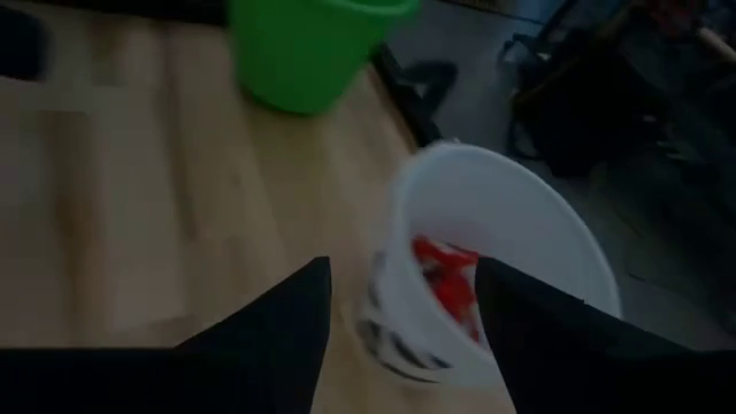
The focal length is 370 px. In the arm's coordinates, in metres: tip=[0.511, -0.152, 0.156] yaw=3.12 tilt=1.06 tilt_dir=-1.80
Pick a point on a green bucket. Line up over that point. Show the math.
Green bucket: pixel (305, 40)
Where the gripper would land: (296, 393)
Error right in the image: about -0.042 m (measured in the arm's xy plane; from this camera angle, the point appears right of the landing spot)
Error up in the image: about 0.220 m
Image right, in the arm's axes = (cos(yaw), sin(yaw)) = (cos(3.12), sin(3.12)) = (-1.000, 0.022)
Image up, in the arm's axes = (-sin(yaw), cos(yaw)) = (-0.022, -1.000)
Move = error right * image right + error up * image up = -0.042 * (-1.000, 0.022) + 0.220 * (-0.022, -1.000) = (0.037, -0.221) m
Goal = tip + move = (0.511, -0.152) + (0.037, -0.221) = (0.548, -0.373) m
Length of the move = sqrt(0.037^2 + (-0.221)^2) = 0.224 m
Lined up before moving (within 0.02 m)? 0.224 >= 0.02, so no
